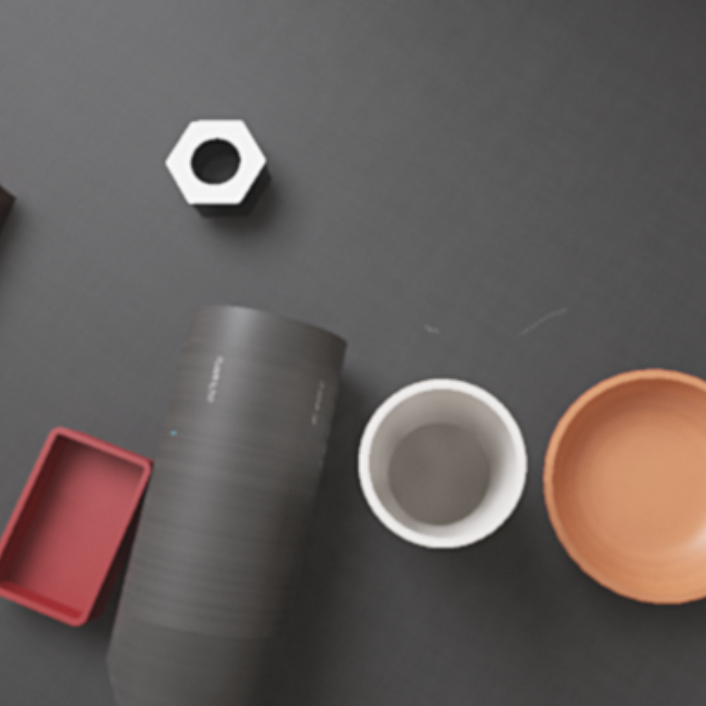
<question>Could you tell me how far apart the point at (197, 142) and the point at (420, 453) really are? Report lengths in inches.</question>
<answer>roughly 6.9 inches</answer>
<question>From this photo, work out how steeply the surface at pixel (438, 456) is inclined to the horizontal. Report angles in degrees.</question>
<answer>roughly 0 deg</answer>
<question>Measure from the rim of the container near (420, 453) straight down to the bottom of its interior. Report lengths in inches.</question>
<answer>roughly 3.4 inches</answer>
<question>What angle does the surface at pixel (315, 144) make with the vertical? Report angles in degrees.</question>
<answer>roughly 90 deg</answer>
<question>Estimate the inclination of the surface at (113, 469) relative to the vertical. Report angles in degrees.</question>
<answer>roughly 90 deg</answer>
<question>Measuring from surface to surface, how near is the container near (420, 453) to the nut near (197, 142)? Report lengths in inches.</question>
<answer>roughly 4.9 inches</answer>
